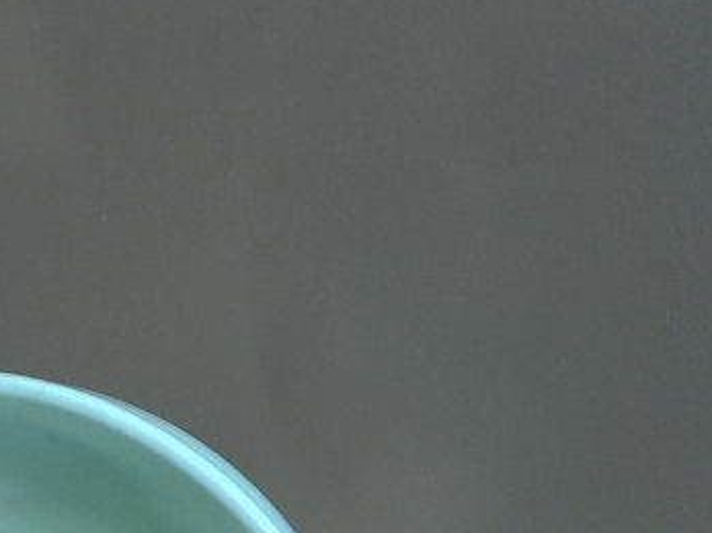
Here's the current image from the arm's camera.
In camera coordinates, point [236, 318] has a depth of 0.232 metres.
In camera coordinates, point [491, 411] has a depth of 0.220 metres.
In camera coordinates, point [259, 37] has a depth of 0.223 metres.
